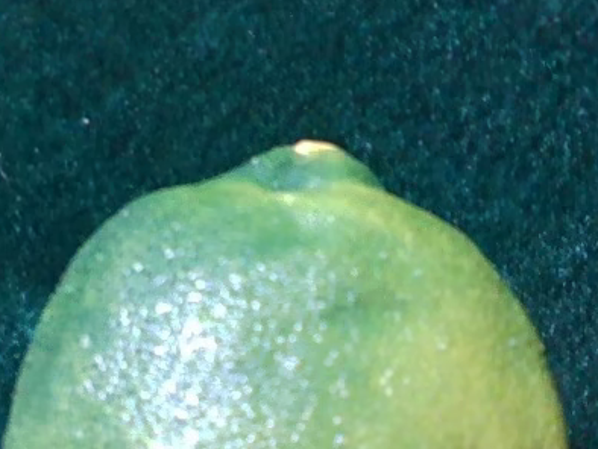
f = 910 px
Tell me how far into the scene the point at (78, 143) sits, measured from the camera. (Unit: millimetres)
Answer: 194
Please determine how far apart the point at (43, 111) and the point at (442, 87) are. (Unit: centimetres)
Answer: 8.7
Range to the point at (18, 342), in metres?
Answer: 0.180
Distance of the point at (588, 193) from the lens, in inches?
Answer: 6.1
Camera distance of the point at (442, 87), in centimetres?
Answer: 17.2
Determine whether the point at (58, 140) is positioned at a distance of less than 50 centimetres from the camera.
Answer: yes
